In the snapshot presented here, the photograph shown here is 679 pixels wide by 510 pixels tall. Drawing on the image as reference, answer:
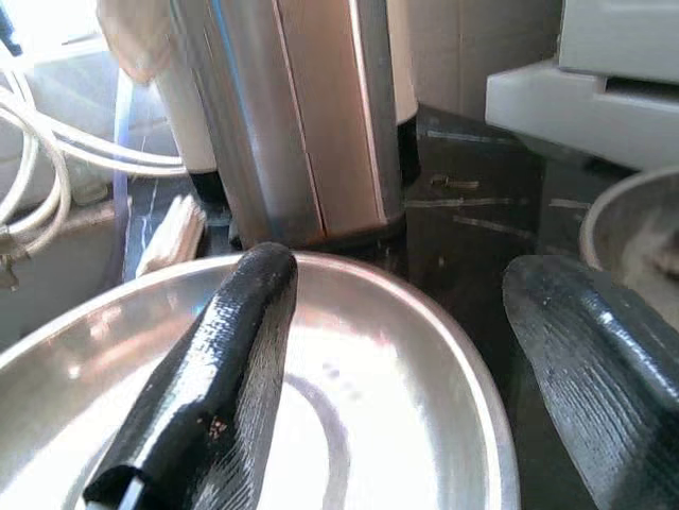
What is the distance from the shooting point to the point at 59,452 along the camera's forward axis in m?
0.167

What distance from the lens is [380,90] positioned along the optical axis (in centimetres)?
23.5

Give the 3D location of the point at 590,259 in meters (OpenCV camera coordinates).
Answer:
(0.105, 0.004, 0.182)

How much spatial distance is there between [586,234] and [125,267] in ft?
0.923

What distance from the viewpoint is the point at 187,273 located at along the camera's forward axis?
20.8cm

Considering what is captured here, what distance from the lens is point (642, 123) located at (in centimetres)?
35.0

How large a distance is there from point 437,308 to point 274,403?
0.277 feet

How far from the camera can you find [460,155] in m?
0.375

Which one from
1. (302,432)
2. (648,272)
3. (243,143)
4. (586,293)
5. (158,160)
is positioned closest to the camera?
(586,293)

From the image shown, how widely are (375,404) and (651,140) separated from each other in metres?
0.337

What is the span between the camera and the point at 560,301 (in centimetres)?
7.6

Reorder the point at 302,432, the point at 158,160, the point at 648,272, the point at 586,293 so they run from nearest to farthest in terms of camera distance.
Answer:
the point at 586,293, the point at 302,432, the point at 648,272, the point at 158,160

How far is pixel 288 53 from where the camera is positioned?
0.214m

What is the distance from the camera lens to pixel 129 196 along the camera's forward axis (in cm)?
39.7

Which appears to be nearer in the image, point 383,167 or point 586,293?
point 586,293

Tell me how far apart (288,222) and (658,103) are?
1.015ft

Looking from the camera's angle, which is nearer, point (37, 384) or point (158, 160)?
point (37, 384)

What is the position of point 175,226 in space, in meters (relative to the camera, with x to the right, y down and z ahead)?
(-0.110, -0.016, 0.278)

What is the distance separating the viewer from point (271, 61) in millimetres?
215

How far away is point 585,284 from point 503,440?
5.4 cm

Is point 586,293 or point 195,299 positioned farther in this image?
point 195,299

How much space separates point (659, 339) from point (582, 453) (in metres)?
0.025

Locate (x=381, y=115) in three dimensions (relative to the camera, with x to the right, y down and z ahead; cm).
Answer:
(2.1, -7.7, 24.3)
